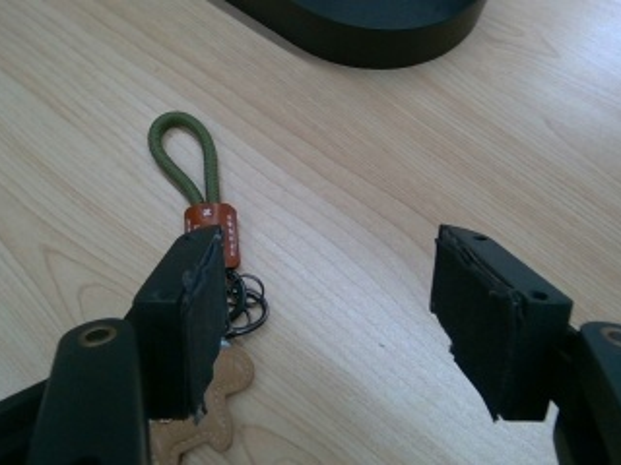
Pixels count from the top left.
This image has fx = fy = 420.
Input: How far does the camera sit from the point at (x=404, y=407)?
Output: 18.3 cm
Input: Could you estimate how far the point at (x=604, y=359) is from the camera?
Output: 6.2 cm
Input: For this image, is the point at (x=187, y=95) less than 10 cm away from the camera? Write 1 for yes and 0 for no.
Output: 0
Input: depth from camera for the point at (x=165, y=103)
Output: 23.9 cm
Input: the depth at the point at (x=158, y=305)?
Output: 6.8 cm
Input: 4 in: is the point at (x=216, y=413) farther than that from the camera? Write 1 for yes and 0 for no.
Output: 1
